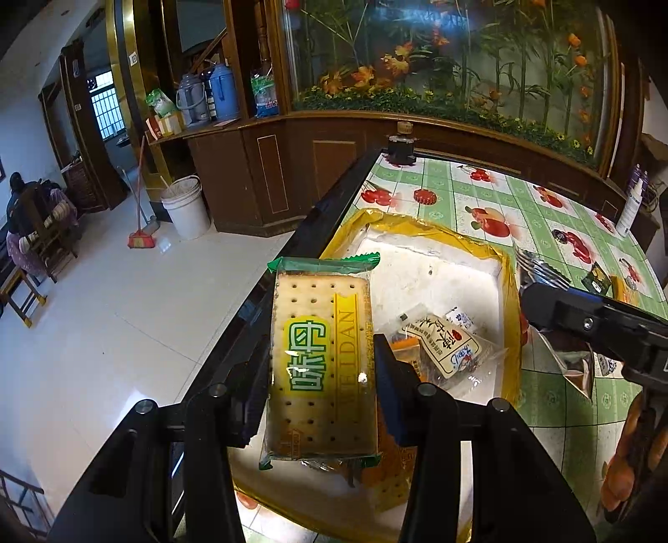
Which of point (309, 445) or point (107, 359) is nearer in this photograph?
point (309, 445)

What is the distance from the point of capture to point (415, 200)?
1.270 ft

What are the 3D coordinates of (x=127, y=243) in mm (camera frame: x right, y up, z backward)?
(-1704, 266, -1786)

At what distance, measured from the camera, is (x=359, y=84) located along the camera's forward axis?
3.151 feet

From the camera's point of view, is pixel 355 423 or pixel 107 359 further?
pixel 107 359

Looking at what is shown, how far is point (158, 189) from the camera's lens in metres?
1.69

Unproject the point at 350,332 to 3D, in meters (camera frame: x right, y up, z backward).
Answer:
(0.013, -0.026, -0.111)

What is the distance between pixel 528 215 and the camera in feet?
1.15

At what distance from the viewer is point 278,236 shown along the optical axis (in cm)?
161.0

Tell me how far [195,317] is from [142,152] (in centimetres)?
134.0

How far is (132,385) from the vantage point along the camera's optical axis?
91.4 centimetres

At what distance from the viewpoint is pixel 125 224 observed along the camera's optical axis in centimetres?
205.7

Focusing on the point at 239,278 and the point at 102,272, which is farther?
the point at 102,272

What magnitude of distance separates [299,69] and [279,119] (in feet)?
0.99

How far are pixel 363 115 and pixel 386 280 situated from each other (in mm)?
1053

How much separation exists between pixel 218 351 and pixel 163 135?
69.04 inches

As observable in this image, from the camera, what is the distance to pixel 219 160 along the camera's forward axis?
4.170ft

